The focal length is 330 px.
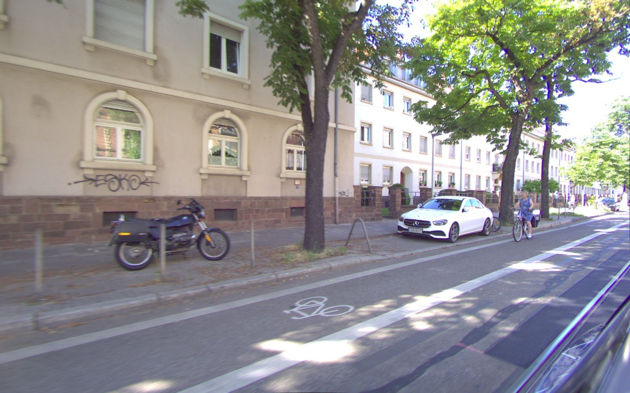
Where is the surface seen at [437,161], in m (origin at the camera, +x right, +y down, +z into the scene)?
(12.04, -2.90, 30.96)

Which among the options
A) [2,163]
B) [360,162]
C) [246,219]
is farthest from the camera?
[360,162]

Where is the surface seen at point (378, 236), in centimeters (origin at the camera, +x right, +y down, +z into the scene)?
(227, 143, 1096)

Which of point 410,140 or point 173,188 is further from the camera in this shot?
point 410,140

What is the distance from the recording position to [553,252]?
845 centimetres

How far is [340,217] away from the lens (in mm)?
13953

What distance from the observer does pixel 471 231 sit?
1129 centimetres

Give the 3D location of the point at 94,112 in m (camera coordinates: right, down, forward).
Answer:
(-5.56, -1.99, 8.39)

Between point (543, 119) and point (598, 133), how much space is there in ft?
73.3

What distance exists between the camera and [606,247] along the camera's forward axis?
9262 millimetres

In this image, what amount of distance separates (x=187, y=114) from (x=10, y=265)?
18.2 feet

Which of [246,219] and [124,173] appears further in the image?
[246,219]

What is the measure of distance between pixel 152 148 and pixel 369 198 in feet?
33.2

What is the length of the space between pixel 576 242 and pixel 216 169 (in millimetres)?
11710

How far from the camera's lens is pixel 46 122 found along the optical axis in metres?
7.62

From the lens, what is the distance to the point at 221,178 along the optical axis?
10.5 m

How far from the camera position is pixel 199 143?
9.99 metres

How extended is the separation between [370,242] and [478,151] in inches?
1281

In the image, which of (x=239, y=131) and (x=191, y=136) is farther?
(x=239, y=131)

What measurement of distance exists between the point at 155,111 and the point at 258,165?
3.62 metres

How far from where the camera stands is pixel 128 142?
9.16 meters

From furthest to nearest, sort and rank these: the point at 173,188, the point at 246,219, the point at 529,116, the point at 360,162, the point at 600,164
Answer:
the point at 600,164 → the point at 360,162 → the point at 529,116 → the point at 246,219 → the point at 173,188

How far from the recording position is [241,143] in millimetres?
11014
